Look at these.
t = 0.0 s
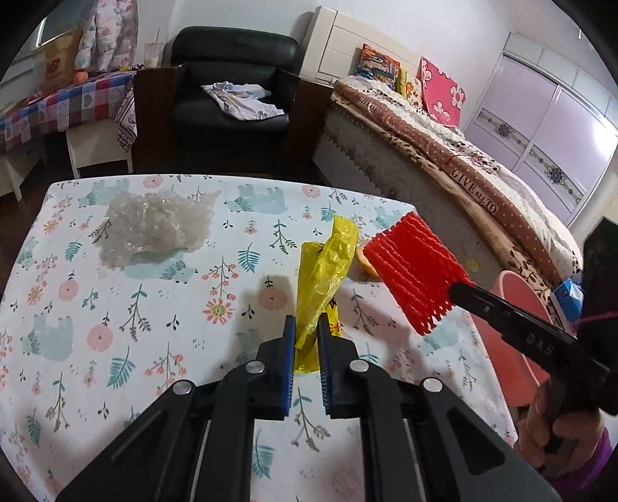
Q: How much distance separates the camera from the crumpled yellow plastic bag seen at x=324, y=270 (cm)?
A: 12.9
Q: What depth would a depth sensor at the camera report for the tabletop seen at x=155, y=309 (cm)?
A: 14.5
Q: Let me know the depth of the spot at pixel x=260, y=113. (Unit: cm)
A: 89.6
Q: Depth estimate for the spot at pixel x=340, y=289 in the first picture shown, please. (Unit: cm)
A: 20.9
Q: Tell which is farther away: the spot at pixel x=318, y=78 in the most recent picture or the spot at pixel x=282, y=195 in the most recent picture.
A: spot at pixel x=318, y=78 in the most recent picture
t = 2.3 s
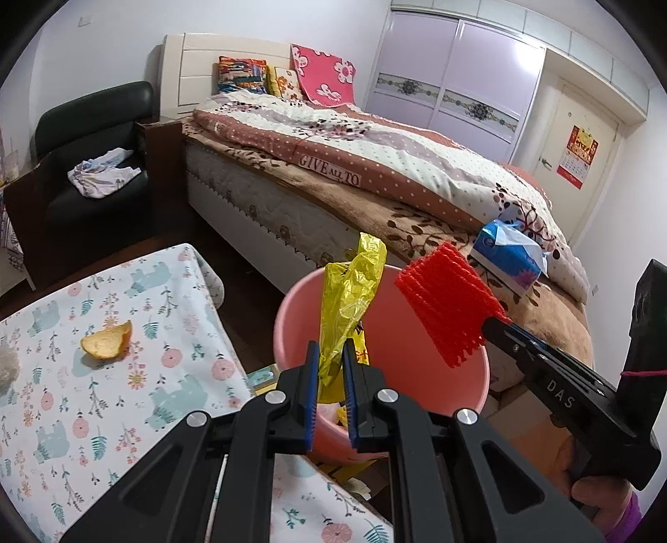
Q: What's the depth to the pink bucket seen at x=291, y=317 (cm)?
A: 24.5
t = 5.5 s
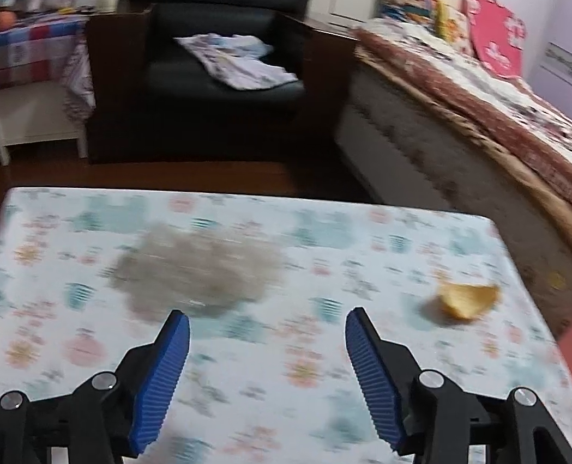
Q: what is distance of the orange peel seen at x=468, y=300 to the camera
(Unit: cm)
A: 25.7
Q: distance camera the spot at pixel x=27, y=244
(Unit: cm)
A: 20.6
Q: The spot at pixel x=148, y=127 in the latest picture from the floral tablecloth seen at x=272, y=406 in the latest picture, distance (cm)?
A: 105.3
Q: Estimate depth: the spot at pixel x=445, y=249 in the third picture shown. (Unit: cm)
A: 32.3
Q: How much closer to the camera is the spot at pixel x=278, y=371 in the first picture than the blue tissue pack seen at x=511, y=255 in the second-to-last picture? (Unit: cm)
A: 28.5
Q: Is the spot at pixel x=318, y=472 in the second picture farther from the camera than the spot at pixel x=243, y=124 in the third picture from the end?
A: No.
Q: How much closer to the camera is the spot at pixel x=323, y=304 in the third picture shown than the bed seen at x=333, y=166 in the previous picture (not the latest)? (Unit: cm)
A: 31.6
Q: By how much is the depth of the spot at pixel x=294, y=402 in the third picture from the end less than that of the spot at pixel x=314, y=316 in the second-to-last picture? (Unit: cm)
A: 16.5
